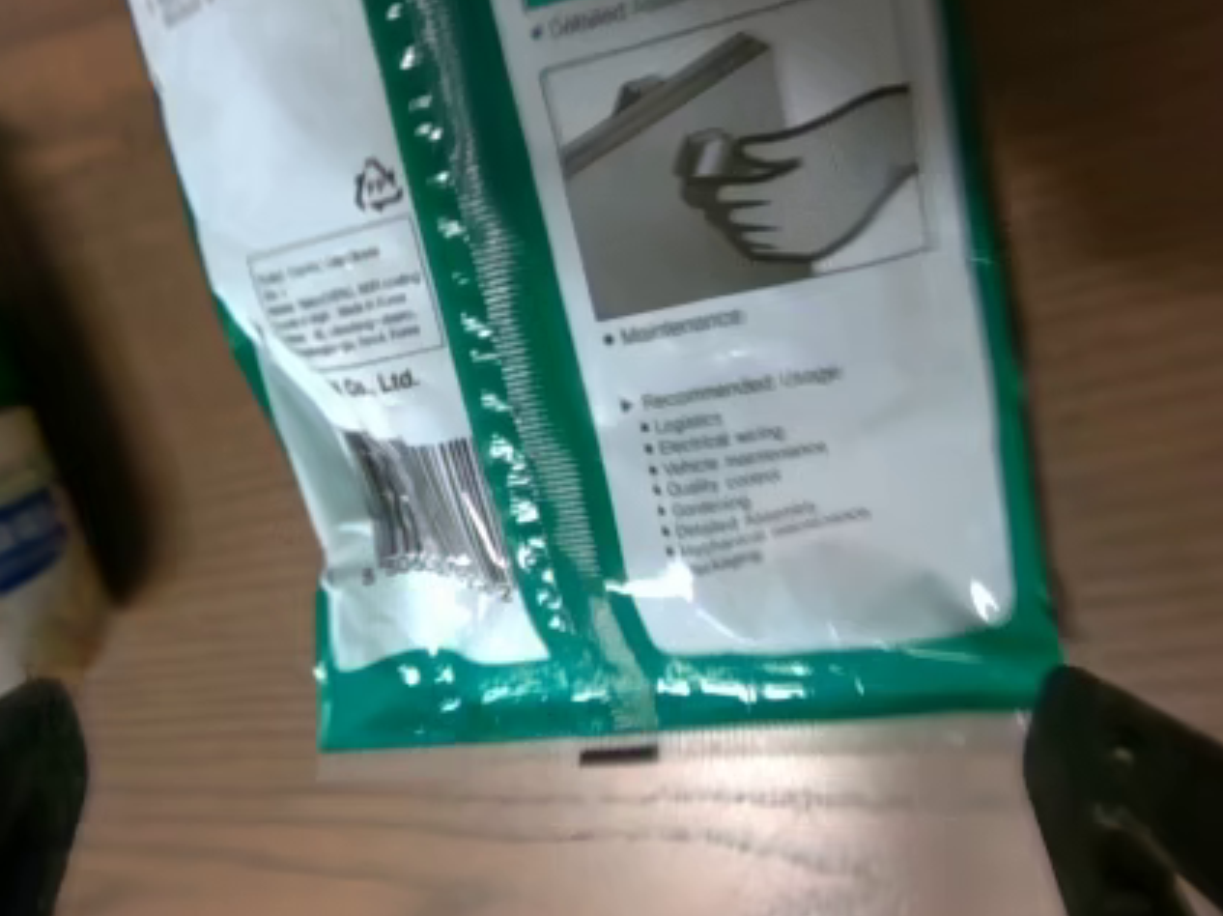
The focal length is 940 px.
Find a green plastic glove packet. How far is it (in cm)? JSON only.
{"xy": [569, 137], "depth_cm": 14.4}
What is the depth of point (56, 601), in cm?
18.8
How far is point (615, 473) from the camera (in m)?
0.157
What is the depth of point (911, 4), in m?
0.131
